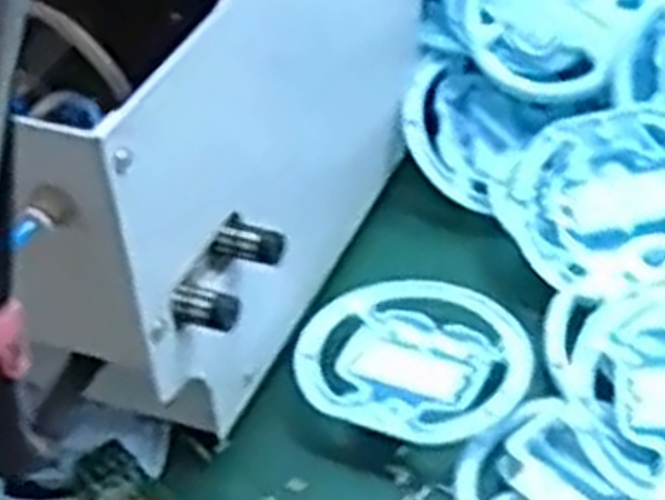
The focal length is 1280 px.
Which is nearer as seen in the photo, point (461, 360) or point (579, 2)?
point (461, 360)

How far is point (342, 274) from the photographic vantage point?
64.2 cm

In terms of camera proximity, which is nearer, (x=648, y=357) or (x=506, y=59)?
(x=648, y=357)

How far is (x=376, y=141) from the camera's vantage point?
69.3 cm

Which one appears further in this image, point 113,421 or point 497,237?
point 497,237

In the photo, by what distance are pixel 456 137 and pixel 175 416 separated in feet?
0.753

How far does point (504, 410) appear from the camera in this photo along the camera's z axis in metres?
0.561

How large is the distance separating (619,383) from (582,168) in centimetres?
14.0

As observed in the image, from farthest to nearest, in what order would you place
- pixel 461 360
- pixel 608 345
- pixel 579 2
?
pixel 579 2 > pixel 461 360 > pixel 608 345

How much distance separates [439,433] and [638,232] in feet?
0.490

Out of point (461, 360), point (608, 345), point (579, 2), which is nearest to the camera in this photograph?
point (608, 345)

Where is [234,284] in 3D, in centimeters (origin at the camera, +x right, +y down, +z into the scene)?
(-4.0, 1.4, 52.8)

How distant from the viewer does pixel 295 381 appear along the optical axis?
22.82 inches

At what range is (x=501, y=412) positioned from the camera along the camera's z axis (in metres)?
0.561

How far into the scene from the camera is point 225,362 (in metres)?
0.543

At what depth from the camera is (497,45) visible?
2.234 ft

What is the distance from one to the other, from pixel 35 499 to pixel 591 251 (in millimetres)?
283

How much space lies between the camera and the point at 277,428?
0.578 meters

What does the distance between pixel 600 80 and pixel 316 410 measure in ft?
0.760

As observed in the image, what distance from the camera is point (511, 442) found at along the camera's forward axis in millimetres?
541

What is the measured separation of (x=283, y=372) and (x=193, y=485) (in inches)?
2.70

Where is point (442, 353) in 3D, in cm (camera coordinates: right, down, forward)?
(5.2, 4.9, 59.7)

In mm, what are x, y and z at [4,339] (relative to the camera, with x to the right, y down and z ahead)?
(-83, 23, 330)
